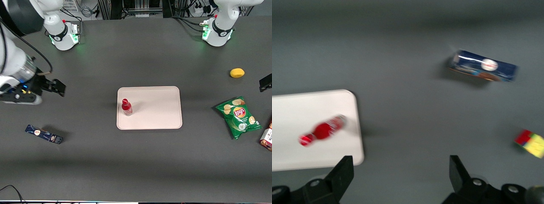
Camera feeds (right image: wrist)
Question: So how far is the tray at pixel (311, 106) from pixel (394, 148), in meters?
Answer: 0.327 m

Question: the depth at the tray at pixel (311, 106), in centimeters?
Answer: 56.6 cm

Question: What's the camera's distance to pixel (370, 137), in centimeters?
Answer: 57.6 cm

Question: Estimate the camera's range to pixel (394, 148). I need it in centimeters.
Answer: 58.0 cm

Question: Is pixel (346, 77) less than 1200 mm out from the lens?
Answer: yes

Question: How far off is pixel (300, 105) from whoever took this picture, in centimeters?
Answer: 56.6 cm

